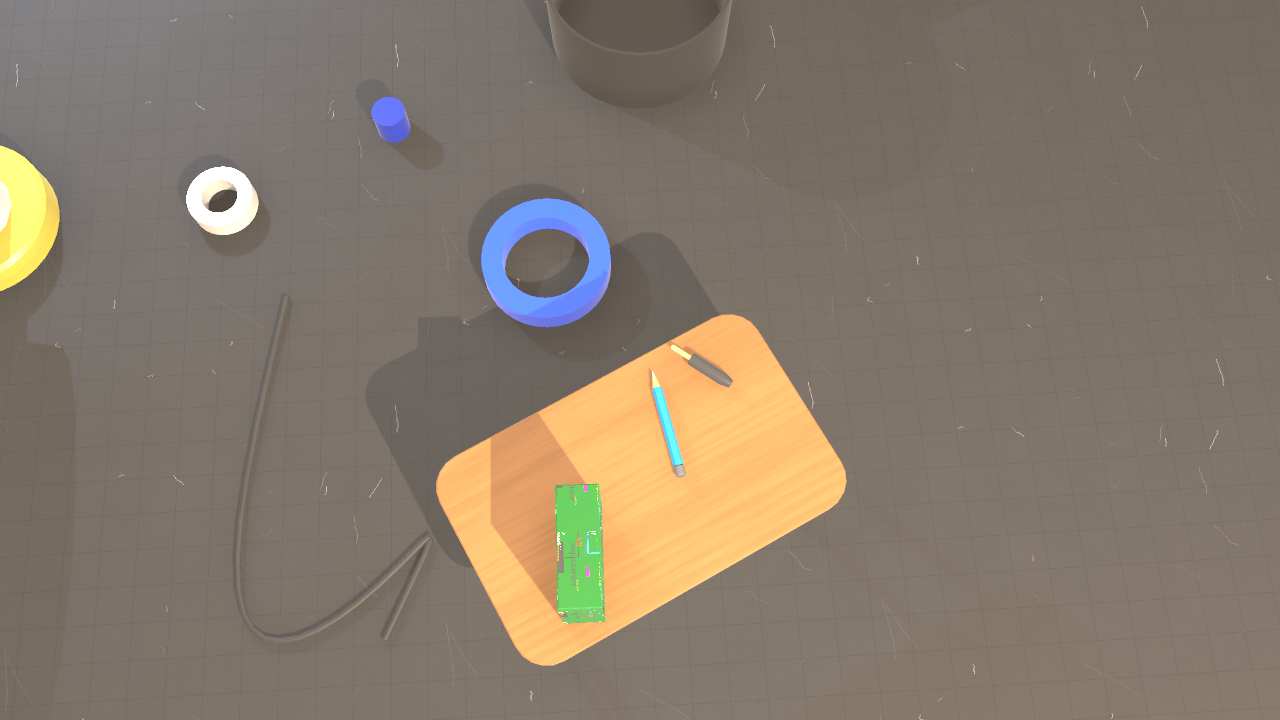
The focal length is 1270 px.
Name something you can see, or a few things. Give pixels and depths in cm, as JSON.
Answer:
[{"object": "box", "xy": [579, 553], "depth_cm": 85.6}, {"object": "cylinder", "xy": [391, 119], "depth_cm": 114.5}]

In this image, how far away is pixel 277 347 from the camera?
1.11 metres

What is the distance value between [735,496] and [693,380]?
0.10 m

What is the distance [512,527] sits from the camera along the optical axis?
3.096 ft

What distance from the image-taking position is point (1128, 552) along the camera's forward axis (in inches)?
41.47

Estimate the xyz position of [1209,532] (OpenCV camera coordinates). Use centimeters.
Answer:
(47.4, 14.4, 105.9)

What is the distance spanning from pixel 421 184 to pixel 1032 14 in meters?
0.60

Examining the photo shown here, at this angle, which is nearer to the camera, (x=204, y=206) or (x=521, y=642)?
(x=521, y=642)

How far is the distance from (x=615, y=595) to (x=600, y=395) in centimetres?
15.3

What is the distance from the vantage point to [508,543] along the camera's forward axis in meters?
0.94

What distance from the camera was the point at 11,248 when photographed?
110.1 centimetres

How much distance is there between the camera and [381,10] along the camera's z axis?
47.90 inches

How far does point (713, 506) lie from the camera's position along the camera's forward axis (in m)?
0.95

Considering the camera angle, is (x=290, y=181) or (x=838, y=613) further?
(x=290, y=181)

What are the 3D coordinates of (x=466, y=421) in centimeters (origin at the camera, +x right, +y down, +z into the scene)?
(-14.8, 5.3, 108.9)

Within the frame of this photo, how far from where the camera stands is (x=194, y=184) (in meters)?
1.14

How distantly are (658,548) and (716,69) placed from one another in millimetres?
490

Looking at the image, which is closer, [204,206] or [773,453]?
[773,453]
